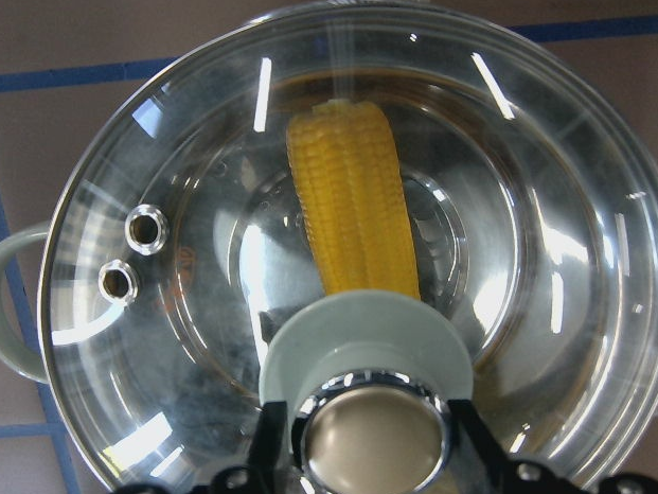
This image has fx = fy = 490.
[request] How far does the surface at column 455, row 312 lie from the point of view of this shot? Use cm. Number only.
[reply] 28.4
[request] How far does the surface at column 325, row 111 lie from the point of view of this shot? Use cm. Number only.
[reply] 20.6
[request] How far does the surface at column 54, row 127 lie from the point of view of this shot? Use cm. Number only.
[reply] 29.6
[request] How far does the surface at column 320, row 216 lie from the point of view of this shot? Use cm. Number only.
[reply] 21.9
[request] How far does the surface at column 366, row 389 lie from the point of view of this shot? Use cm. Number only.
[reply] 13.4
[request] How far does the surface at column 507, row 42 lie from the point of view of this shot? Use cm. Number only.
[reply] 16.9
